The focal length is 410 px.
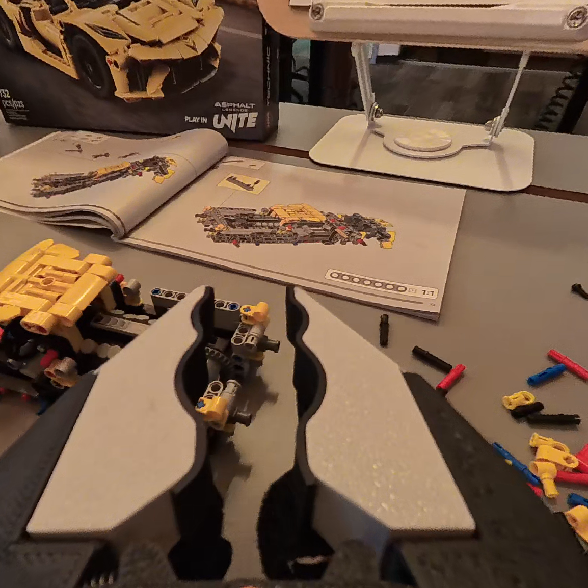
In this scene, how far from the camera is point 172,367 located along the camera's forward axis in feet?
0.301

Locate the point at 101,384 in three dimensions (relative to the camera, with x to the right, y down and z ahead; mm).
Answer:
(-43, 20, 85)

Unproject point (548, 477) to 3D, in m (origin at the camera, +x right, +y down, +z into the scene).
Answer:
(0.114, 0.085, 0.192)

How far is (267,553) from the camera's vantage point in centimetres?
16.5

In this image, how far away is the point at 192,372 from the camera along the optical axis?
9.7 cm

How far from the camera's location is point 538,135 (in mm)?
536

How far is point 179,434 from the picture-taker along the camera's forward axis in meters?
0.075

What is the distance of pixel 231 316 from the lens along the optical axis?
8.80 inches

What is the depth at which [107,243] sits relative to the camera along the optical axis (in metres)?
0.348

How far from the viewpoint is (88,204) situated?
342 millimetres

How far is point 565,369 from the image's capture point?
0.823ft

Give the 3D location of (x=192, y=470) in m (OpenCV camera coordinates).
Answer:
(-0.018, 0.031, 0.068)
